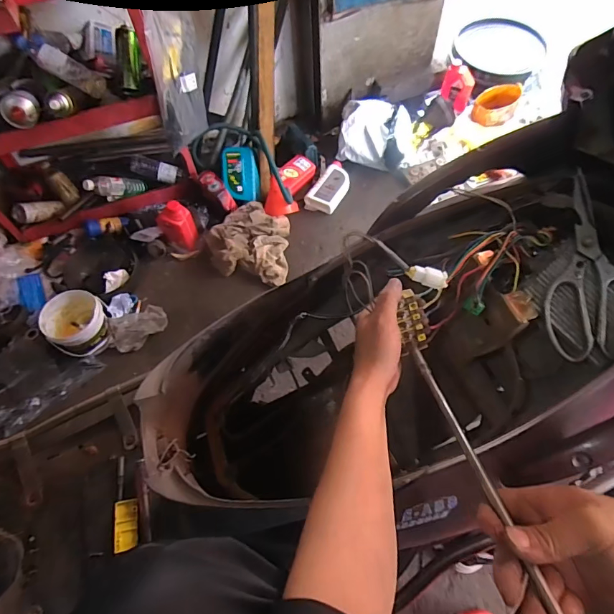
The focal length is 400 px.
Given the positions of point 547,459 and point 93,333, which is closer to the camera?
point 547,459

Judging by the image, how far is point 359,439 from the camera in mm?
389

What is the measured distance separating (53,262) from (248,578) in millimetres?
1366

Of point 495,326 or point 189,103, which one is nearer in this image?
point 495,326

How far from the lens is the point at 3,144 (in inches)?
44.12

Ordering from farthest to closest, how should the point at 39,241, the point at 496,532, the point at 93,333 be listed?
the point at 39,241, the point at 93,333, the point at 496,532

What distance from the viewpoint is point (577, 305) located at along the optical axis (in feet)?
1.399

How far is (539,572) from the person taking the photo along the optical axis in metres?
0.276

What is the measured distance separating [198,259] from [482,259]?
1.107m

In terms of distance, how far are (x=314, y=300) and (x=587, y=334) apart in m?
0.389

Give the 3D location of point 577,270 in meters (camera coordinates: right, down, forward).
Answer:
(0.285, -0.039, 0.424)

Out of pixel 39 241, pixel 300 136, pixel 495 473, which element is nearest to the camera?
pixel 495 473

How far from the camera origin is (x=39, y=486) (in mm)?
754

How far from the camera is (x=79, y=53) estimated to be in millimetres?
1180

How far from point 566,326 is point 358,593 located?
0.332 meters

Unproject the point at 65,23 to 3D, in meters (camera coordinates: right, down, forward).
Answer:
(-0.740, -0.870, 1.234)

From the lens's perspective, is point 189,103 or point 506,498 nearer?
point 506,498

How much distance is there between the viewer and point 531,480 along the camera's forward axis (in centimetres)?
42.0

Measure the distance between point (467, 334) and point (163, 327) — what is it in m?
0.992

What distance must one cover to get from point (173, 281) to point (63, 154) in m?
0.676

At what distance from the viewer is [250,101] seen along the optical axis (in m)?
1.436

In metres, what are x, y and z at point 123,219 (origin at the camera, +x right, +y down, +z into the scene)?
(-0.632, -0.300, 1.387)

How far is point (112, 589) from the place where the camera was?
283mm
